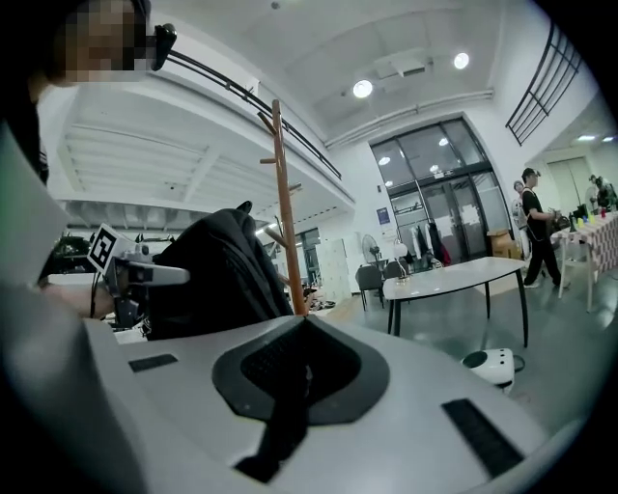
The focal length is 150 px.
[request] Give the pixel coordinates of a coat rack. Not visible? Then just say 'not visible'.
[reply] [285, 211]
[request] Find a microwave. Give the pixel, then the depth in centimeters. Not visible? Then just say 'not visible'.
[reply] not visible
